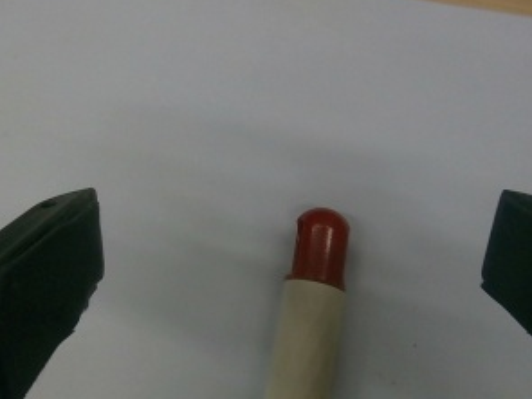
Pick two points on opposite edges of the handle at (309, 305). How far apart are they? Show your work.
Physical span ~ 2.5 cm
Edges: (283, 301), (345, 311)
Span in pixels = sqrt((345 - 283)**2 + (311 - 301)**2) = 63 px
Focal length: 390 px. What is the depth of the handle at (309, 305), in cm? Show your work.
Depth = focal length * physical span / span in pixels = 390 * 2.5 / 63 = 15.5 cm
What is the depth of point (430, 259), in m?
0.17
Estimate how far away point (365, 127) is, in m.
0.20
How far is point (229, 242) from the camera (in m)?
0.17
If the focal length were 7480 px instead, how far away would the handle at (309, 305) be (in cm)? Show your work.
Depth = focal length * physical span / span in pixels = 7480 * 2.5 / 63 = 296.8 cm
